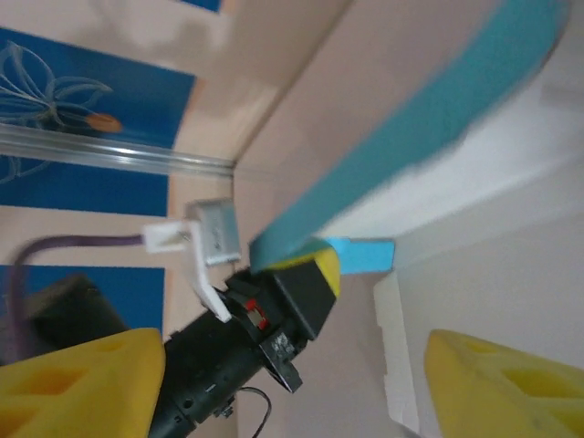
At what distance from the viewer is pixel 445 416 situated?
3.30 inches

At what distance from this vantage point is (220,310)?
23.1 cm

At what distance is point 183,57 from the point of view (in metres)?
0.52

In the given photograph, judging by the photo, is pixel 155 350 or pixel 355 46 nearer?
pixel 155 350

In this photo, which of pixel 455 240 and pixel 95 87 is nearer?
pixel 455 240

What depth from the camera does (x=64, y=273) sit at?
0.65m

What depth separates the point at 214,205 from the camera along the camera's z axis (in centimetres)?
23.1

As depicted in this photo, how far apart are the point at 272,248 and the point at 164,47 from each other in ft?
1.38

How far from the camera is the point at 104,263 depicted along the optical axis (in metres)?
0.68

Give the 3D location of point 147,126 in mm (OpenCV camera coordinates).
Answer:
(-275, -178, 687)

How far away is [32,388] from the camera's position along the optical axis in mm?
68

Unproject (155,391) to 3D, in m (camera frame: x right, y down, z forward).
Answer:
(-0.035, 0.044, 0.091)

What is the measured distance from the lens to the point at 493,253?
0.23 metres

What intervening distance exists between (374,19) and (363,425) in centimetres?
40.0

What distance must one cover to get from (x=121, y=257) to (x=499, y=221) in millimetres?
666

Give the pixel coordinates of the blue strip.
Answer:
(428, 119)

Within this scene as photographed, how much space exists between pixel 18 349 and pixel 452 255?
0.865 ft

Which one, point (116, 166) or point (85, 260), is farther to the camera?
point (116, 166)
